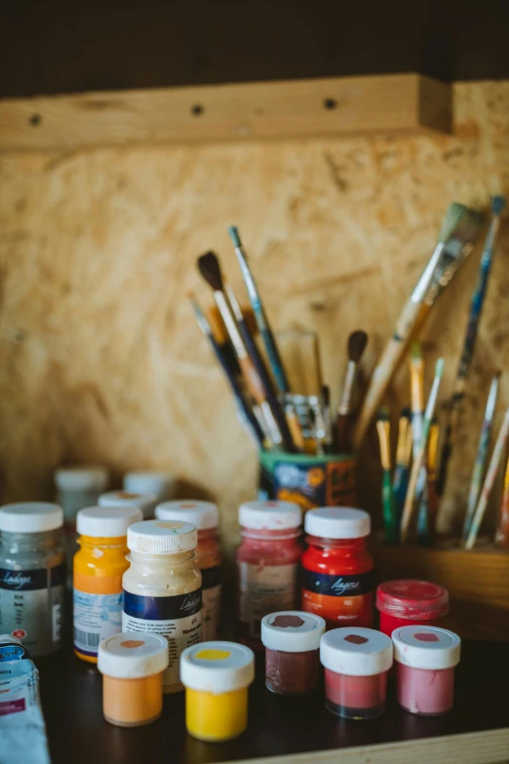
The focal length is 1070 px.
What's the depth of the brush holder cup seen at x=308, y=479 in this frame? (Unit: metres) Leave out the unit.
0.746

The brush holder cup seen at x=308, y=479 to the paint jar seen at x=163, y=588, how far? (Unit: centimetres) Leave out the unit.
15.1

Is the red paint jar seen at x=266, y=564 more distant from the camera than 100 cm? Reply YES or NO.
NO

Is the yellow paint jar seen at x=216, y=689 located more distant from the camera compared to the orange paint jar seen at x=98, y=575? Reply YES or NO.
NO

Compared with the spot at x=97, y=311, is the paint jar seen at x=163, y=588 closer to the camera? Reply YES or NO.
YES

